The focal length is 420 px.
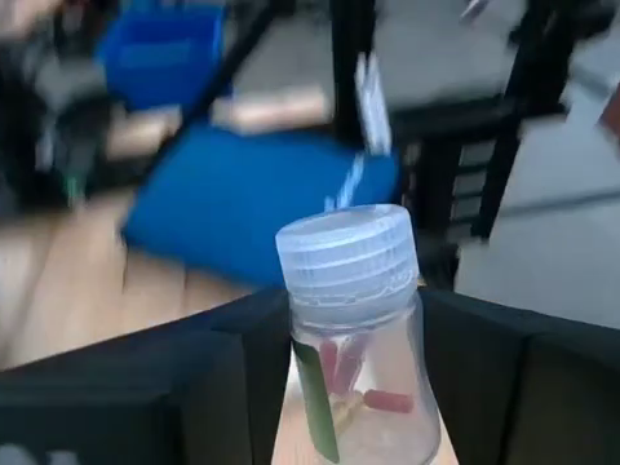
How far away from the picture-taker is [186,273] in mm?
368

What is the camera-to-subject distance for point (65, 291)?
0.36 m

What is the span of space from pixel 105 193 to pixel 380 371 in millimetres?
445

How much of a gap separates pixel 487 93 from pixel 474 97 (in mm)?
21

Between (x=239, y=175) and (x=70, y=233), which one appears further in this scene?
(x=70, y=233)

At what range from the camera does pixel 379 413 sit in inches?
3.95

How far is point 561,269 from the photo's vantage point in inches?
50.99

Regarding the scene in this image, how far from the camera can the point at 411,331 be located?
0.326 feet

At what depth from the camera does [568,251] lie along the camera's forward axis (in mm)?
1345

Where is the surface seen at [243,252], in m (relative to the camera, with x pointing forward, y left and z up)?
(0.325, 0.051, -0.016)

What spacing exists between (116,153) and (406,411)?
1.585 ft

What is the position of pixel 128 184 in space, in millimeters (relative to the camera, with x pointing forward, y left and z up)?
(465, 201, 53)

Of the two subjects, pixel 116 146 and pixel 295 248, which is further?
pixel 116 146

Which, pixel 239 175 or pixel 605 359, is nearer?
pixel 605 359

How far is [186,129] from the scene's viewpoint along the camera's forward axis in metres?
0.42

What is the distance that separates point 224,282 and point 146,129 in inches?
11.34

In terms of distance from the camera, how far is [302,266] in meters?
0.10
